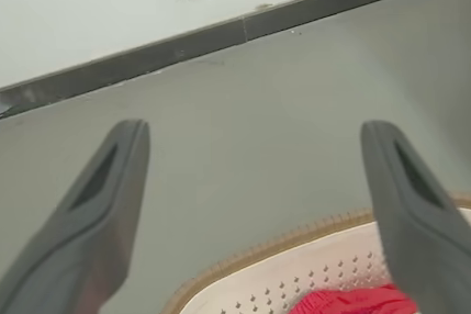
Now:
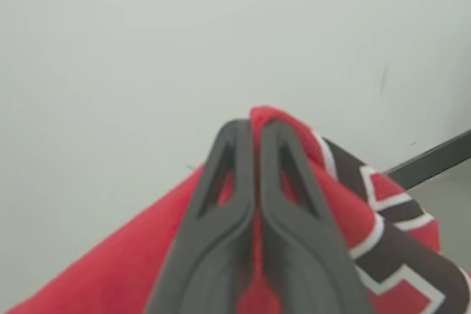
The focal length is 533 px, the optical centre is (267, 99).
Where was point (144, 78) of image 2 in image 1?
out of view
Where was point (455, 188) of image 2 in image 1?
[346, 29]
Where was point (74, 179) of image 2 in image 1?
out of view
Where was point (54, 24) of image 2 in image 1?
out of view
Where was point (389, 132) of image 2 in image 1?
out of view
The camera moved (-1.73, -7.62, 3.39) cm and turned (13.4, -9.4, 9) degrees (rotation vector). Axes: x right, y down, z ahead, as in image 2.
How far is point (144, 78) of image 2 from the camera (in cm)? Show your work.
Same point in image 1: out of view, so can't triangulate
Depth ≈ 60.7 cm
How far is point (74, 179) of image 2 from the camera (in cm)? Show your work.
Same point in image 1: out of view, so can't triangulate
Depth ≈ 63.1 cm
